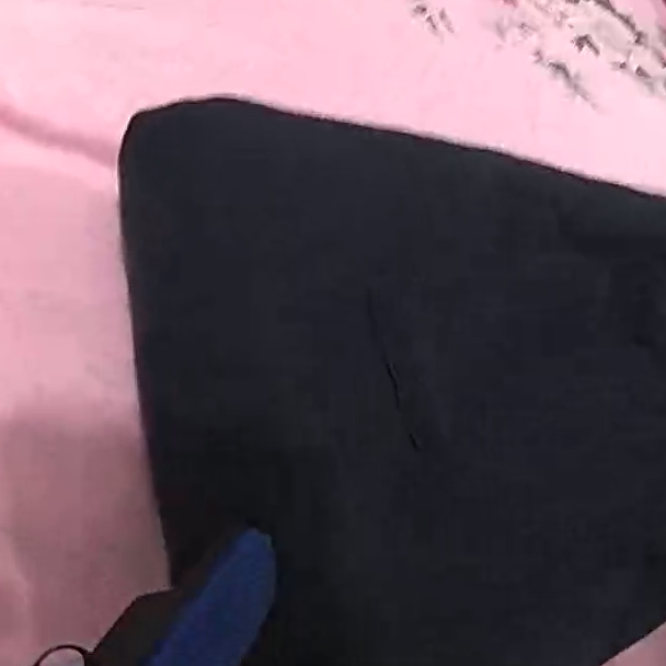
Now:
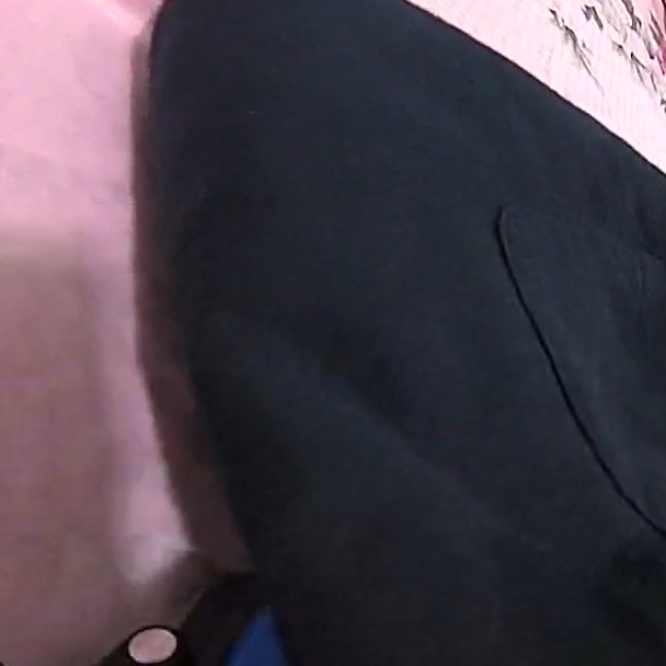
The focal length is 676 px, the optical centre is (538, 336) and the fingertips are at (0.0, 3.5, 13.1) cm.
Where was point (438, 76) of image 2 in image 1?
[334, 170]
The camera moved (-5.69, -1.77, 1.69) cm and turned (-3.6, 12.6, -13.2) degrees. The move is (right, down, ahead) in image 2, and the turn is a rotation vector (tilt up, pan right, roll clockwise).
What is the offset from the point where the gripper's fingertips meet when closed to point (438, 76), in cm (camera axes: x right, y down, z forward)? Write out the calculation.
Same point in image 1: (334, 170)
Lens distortion: significant, but it mostly cancels in the depth
Without the rotation = (334, 170) rotated by (3.6, -12.6, 13.2) degrees = (208, 41)
Parallax in x = 208 - 438 = -230 px
Pixels from centre = 208 - 538 = -330 px
Depth = (focal length * move right - pixels from centre * move ahead) / parallax = (676 * (-5.69) - (-330) * 1.69) / (-230) = (-3846.44 - (-557.7)) / (-230) = -3288.74 / (-230) = 14.3 cm
Right of the camera: about -2.2 cm
Down from the camera: about -5.9 cm
Offset = (right, down, depth) - fingertips = (-2.2, -5.9, 14.3) - (0.0, 3.5, 13.1) = (-2.2, -9.4, 1.2) cm
Between the fingers? no
